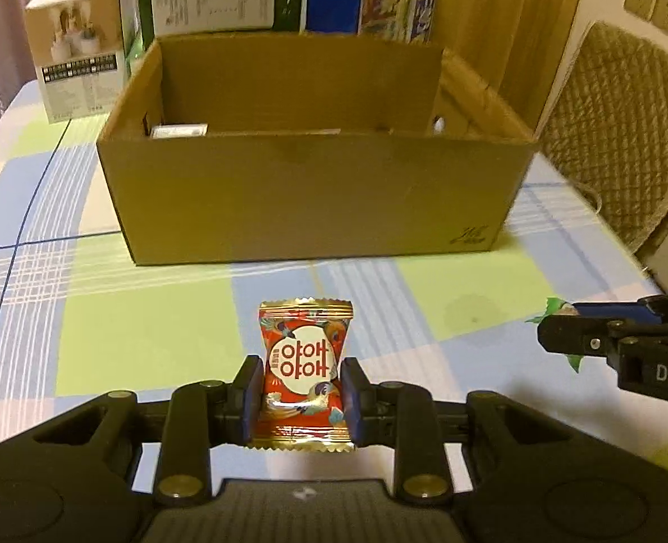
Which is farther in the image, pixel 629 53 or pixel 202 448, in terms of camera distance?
pixel 629 53

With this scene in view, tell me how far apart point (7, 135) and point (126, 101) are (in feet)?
1.185

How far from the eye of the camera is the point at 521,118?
41.11 inches

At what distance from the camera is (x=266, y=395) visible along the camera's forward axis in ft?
0.474

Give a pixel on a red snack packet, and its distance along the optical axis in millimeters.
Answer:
(305, 374), 150 millimeters

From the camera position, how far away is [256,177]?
288 millimetres

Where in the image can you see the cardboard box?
(315,200)

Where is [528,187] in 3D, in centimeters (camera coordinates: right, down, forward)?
(25.3, -10.7, 49.2)

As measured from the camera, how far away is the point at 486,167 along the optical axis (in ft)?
1.028

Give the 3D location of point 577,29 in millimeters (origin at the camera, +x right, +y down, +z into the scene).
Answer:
(651, -622, 823)

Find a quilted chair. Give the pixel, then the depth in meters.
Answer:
[635, 133], 0.709 meters

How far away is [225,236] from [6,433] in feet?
0.780

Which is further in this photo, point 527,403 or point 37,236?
point 37,236

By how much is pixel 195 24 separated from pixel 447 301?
0.431m

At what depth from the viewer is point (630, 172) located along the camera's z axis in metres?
0.741

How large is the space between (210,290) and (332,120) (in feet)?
0.909

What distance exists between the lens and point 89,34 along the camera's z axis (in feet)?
1.343

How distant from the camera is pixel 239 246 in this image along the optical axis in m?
0.342

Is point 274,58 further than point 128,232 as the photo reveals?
Yes

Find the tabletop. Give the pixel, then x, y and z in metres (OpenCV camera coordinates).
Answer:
(119, 324), at (-0.170, 0.043, 0.300)

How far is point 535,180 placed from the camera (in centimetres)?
50.5
